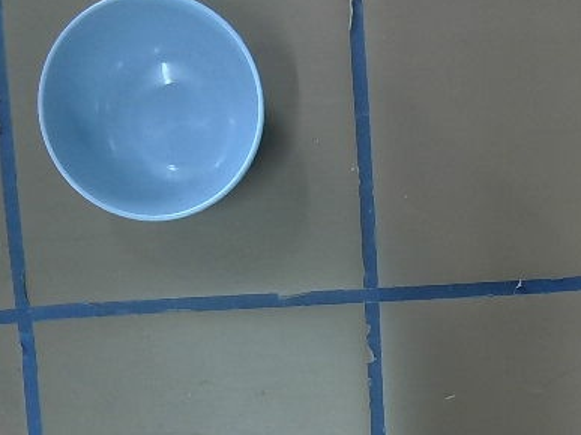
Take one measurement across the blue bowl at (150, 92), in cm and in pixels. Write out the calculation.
Real size ≈ 13.3 cm
Edge pixels: (38, 105), (261, 105)
Apparent size = 261 − 38 = 223 px
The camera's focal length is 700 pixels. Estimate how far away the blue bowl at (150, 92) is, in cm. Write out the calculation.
Distance = focal length × real size ÷ apparent size = 700 × 13.3 ÷ 223 = 41.7 cm
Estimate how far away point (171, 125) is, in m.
0.462
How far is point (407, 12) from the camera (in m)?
0.462
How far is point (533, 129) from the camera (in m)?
0.468
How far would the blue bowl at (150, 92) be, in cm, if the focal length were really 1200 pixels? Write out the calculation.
Distance = focal length × real size ÷ apparent size = 1200 × 13.3 ÷ 223 = 71.6 cm
